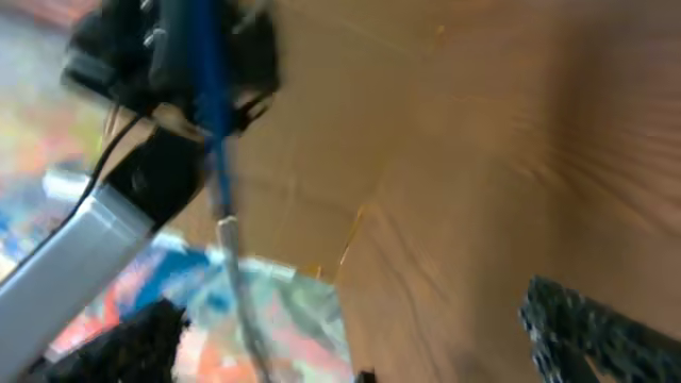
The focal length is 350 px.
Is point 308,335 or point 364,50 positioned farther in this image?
point 308,335

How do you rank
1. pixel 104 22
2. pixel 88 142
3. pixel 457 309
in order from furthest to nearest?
pixel 88 142 → pixel 457 309 → pixel 104 22

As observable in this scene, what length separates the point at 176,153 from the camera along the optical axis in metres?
0.27

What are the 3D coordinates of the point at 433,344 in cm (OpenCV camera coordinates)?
(12.2, 19.5, 43.5)

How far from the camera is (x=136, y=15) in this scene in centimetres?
19.8

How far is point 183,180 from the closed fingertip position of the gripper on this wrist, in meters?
0.22

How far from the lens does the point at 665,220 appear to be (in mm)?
235

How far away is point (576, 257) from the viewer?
288 millimetres

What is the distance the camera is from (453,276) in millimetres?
438

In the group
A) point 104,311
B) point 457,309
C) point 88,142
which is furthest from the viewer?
point 104,311

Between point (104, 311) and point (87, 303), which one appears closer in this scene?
point (87, 303)

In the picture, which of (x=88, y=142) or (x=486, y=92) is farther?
(x=88, y=142)

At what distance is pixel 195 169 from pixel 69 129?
2.158 ft

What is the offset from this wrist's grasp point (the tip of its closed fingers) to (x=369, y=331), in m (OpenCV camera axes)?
(0.058, 0.218, 0.520)

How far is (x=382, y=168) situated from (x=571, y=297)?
74.7cm

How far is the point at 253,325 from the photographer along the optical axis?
37.55 inches

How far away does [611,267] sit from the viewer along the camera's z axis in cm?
25.9

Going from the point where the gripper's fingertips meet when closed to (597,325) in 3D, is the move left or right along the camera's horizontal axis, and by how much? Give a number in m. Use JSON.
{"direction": "right", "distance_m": 0.053}

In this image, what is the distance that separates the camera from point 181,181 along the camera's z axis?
270mm

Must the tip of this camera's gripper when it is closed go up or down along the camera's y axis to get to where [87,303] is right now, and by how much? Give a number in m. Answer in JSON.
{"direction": "down", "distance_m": 0.056}

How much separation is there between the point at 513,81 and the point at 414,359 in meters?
0.39

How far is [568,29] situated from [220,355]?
3.472 ft

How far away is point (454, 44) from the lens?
64.9 centimetres

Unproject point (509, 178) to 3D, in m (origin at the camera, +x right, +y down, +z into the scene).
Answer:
(0.198, -0.013, 0.396)

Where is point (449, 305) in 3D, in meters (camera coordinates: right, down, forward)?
(0.140, 0.144, 0.427)

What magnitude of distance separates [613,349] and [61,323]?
341 mm

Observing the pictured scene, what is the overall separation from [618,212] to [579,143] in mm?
82
